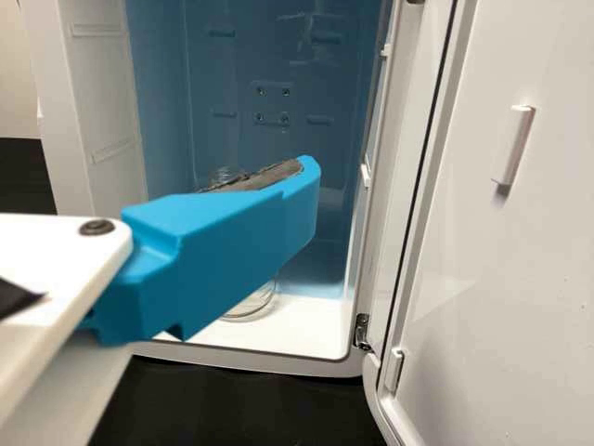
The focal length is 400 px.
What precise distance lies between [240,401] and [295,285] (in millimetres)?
138

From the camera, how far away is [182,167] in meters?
0.47

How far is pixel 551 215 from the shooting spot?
0.16m

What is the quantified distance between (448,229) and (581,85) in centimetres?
9.5

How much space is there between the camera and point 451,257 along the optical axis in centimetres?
22.4

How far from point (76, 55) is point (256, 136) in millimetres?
226

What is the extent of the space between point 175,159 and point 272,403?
0.28 meters

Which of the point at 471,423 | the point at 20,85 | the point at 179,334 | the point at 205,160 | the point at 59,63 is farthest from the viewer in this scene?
the point at 20,85

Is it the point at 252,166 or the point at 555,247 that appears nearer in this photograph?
the point at 555,247

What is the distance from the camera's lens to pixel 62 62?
0.27 m

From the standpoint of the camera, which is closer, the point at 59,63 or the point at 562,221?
the point at 562,221

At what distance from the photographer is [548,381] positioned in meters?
0.17

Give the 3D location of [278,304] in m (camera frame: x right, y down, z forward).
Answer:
(-0.015, 0.082, 0.414)

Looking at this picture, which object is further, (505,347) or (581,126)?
(505,347)

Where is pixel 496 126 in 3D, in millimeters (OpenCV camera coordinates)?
(94, -45, 188)

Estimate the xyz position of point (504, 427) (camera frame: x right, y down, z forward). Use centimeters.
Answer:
(10.2, 9.8, 19.7)

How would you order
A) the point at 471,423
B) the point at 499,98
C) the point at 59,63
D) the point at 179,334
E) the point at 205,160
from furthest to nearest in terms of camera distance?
the point at 205,160 → the point at 59,63 → the point at 471,423 → the point at 499,98 → the point at 179,334

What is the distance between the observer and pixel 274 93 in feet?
1.51

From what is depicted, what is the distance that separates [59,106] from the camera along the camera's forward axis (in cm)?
28.4

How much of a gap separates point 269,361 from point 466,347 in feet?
0.62

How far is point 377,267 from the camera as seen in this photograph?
29.9cm

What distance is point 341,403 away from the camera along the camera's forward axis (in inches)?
13.53

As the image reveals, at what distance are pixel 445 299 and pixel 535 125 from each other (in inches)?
4.19
